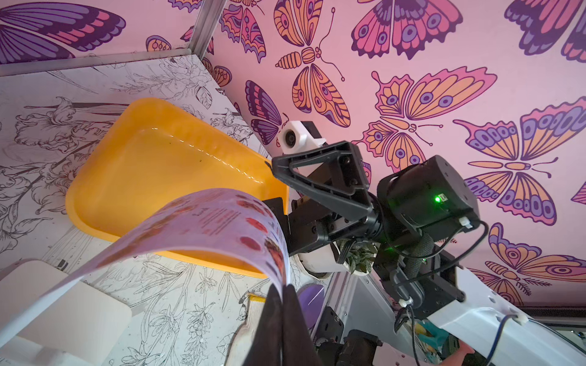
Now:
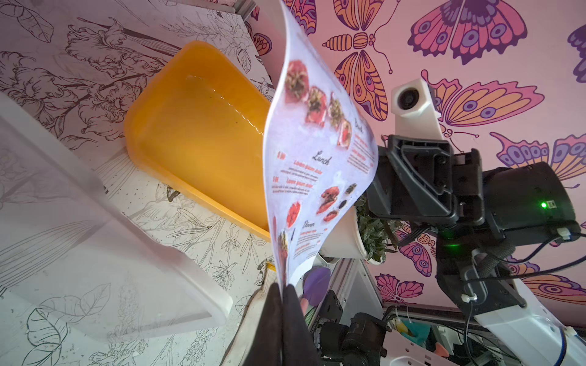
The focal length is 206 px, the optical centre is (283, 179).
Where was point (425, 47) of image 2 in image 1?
[369, 49]
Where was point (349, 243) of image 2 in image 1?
[332, 258]
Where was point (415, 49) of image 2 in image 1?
[360, 54]
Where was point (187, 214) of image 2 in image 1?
[154, 266]
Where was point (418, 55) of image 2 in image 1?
[364, 58]
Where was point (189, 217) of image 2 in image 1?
[157, 267]
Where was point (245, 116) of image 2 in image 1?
[208, 153]
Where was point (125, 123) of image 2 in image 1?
[69, 197]
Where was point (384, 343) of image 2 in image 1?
[373, 360]
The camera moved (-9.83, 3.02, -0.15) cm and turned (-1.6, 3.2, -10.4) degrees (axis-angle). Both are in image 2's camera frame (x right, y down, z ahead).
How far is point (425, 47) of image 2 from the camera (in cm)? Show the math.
In image 1: (369, 49)
Lens distortion: small, but non-square pixels can throw off triangulation
Depth by eye ≈ 42.5 cm
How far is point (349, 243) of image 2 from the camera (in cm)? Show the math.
In image 1: (332, 258)
Lens distortion: small
Corrected for the turn = (332, 258) rotated by (1.6, -3.2, 10.4) degrees = (305, 257)
Disparity in x = 305 - 349 = -44 px
Pixels from centre = 305 - 283 = 22 px
Depth = (focal length × move right - pixels from centre × move ahead) / disparity = (206 × (-9.83) - 22 × (-0.15)) / (-44) = (-2024.98 - (-3.3)) / (-44) = -2021.68 / (-44) = 45.9 cm
